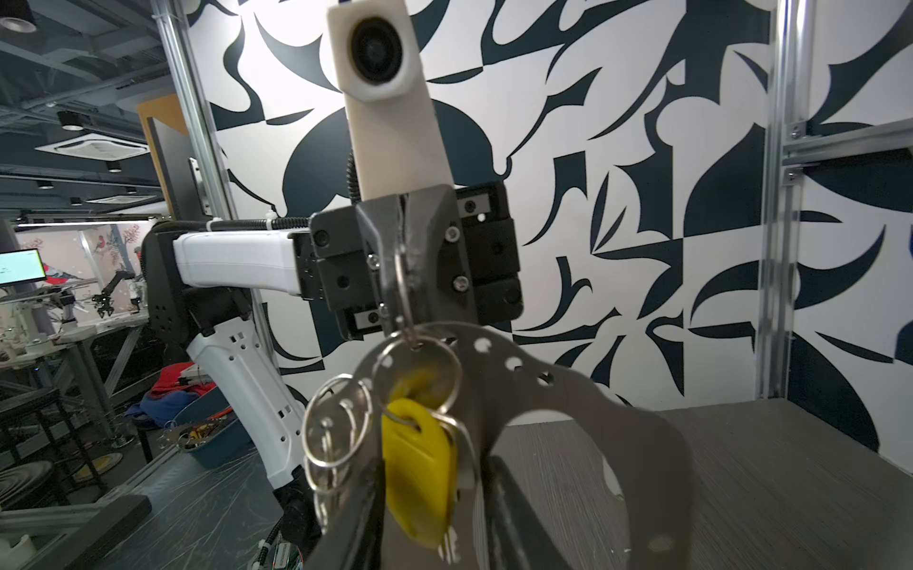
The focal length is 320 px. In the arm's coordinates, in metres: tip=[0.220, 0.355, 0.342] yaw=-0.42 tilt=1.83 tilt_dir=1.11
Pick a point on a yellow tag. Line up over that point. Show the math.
Yellow tag: pixel (410, 485)
Where the gripper would land: (432, 471)
Offset right in the image ≈ -0.005 m
Offset up in the image ≈ -0.011 m
Image right, in the arm's axes = (cos(yaw), sin(yaw)) = (cos(-0.42), sin(-0.42)) = (0.913, -0.408)
Image up, in the arm's axes = (-sin(yaw), cos(yaw)) = (0.408, 0.913)
Move = offset right × image right + offset up × image up = -0.005 × (0.913, -0.408) + (-0.011) × (0.408, 0.913) = (-0.009, -0.008) m
Target = tip + move = (0.220, 0.355) + (-0.009, -0.008) = (0.211, 0.347) m
Distance to move = √((-0.009)² + (-0.008)²) = 0.012 m
Lined up to begin with (within 0.02 m)? 0.012 < 0.02, so yes
